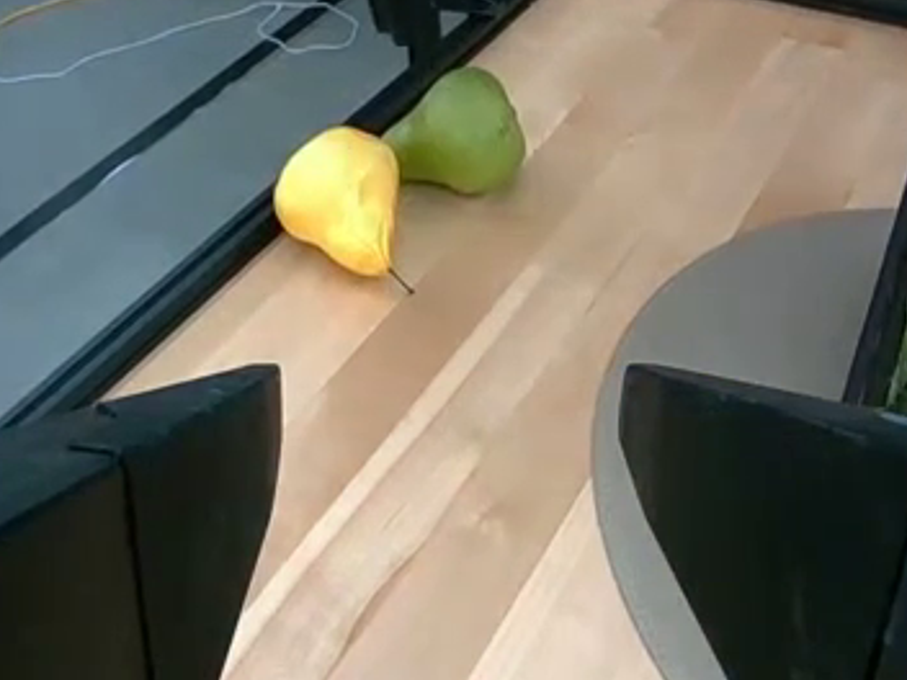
[request] In the real world, how wide is the yellow pear?
[reply] 0.076 m
